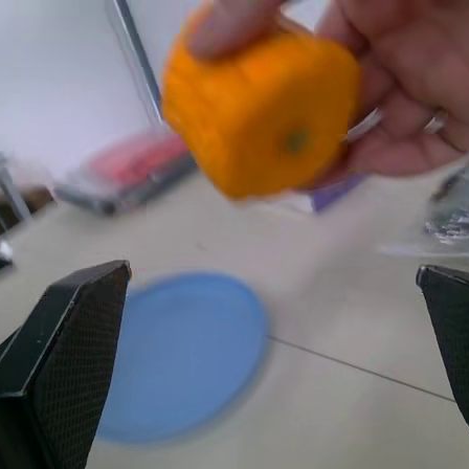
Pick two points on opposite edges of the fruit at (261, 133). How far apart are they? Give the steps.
Actual size: about 5.3 cm
Endpoints: (261, 38), (261, 196)
Size in the image = 196 - 38 = 158 px
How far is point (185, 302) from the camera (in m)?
0.438
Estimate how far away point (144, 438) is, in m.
0.315
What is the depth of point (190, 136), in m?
0.144
